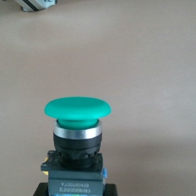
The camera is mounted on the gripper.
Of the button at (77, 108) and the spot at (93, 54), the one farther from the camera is the spot at (93, 54).
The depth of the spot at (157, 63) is 421 millimetres.
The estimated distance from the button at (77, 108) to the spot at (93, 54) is 331 millimetres.
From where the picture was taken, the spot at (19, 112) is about 479 millimetres away.
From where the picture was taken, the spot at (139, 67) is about 427 millimetres away.
